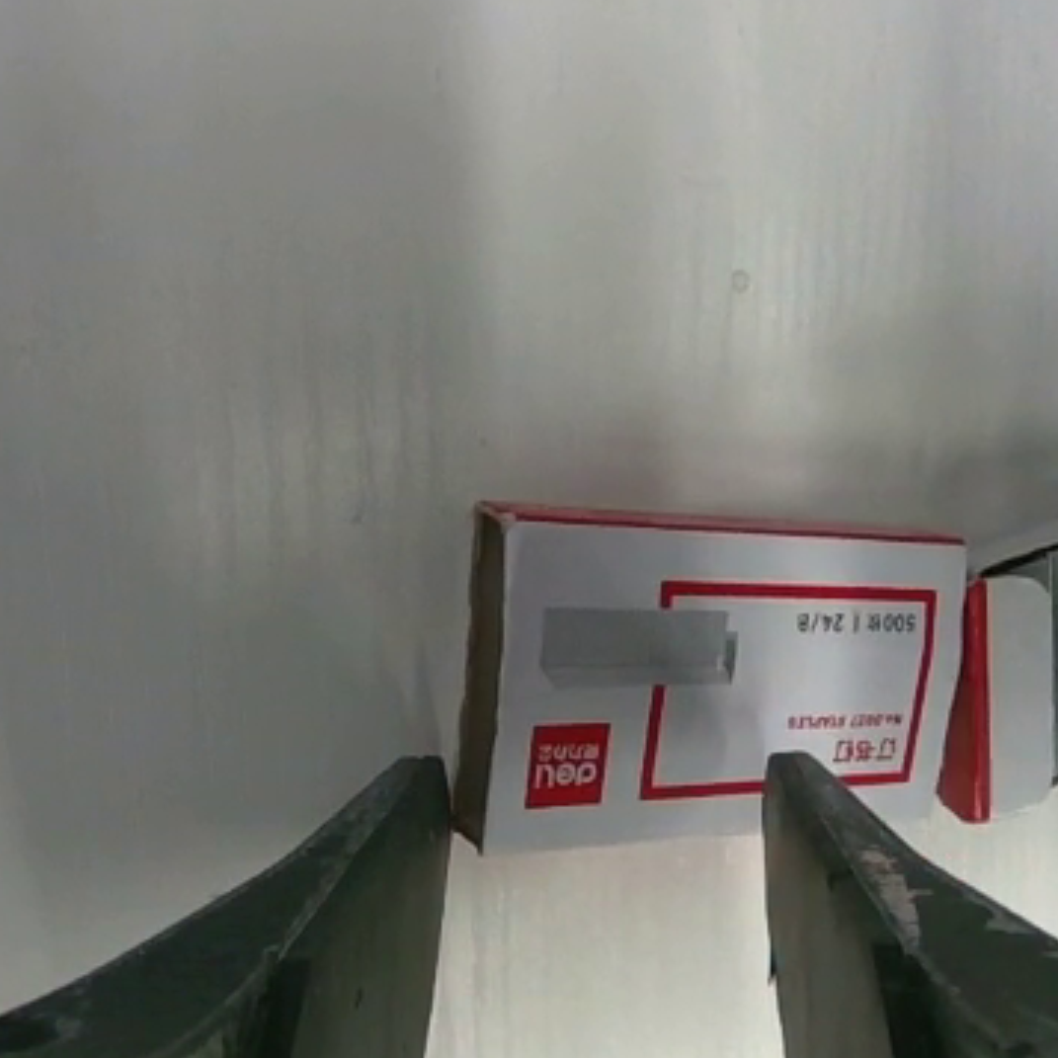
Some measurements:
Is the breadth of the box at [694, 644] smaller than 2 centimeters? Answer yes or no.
no

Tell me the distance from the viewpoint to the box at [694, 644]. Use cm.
15.3 centimeters

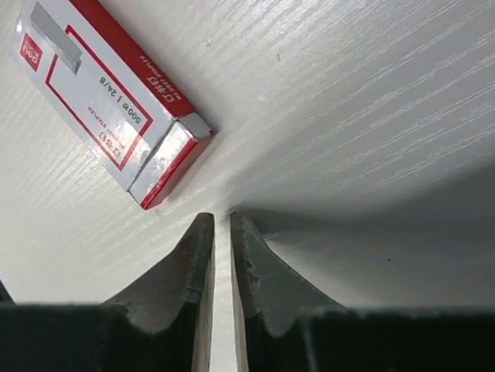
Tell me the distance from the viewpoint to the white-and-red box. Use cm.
14.9 centimeters

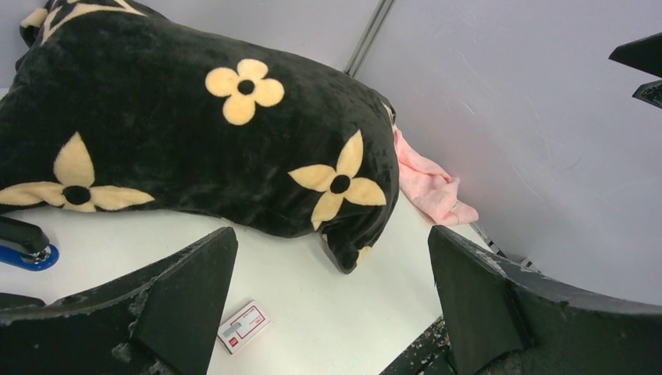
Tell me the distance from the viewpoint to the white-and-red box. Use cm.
47.6 centimeters

